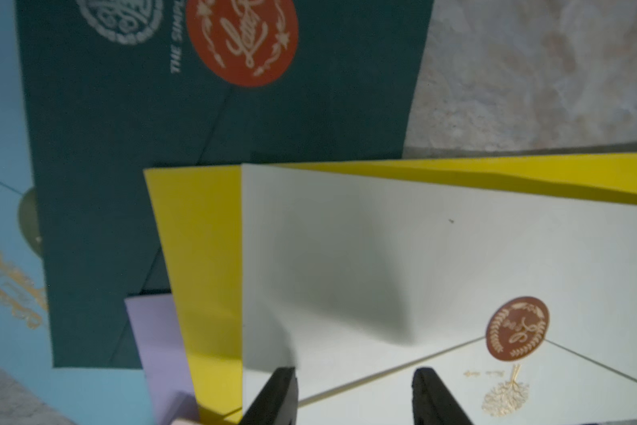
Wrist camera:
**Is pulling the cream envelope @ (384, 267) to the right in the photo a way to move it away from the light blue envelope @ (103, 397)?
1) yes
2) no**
1

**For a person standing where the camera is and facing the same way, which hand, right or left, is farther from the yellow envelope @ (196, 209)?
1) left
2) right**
2

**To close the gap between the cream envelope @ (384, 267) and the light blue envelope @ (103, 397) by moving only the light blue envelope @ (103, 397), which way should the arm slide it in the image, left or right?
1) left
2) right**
2

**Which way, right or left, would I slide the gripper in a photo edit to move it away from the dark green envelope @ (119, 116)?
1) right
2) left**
1

